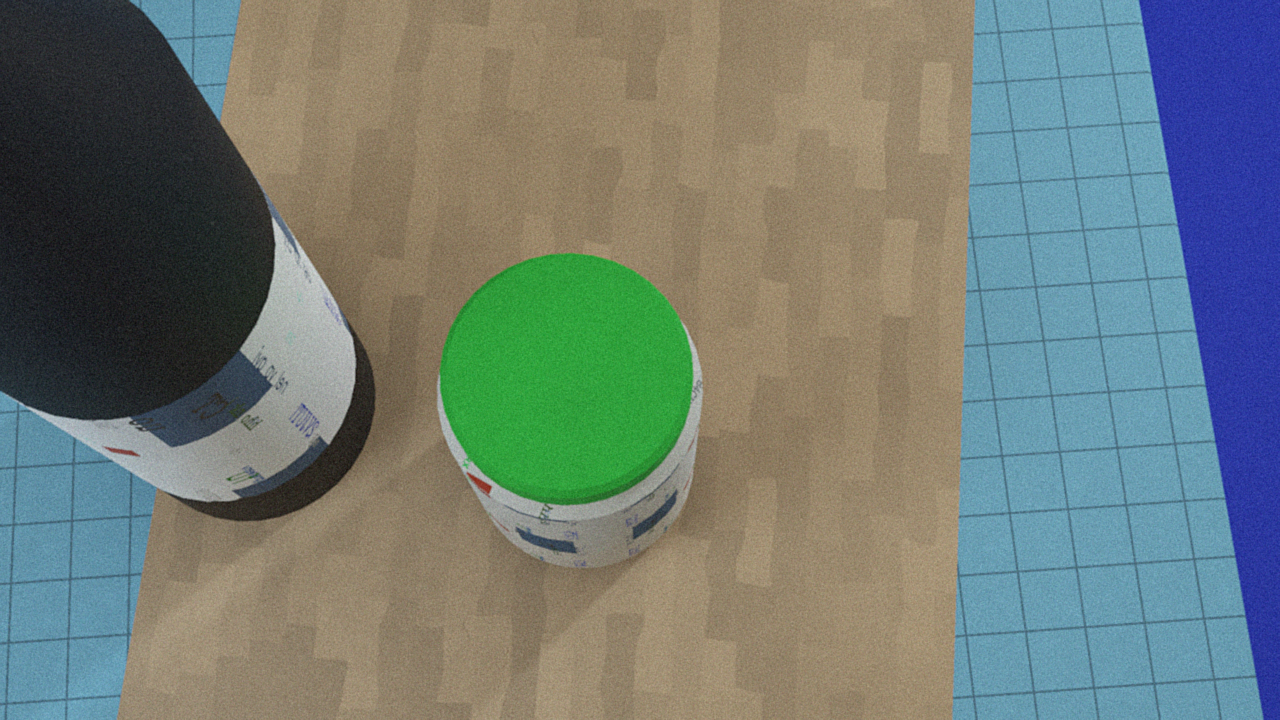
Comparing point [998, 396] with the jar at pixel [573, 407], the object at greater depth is point [998, 396].
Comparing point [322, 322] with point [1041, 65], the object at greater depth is point [1041, 65].
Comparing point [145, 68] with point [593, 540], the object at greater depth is point [593, 540].
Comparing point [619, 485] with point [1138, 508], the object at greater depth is point [1138, 508].
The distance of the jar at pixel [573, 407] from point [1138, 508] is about 0.231 m.
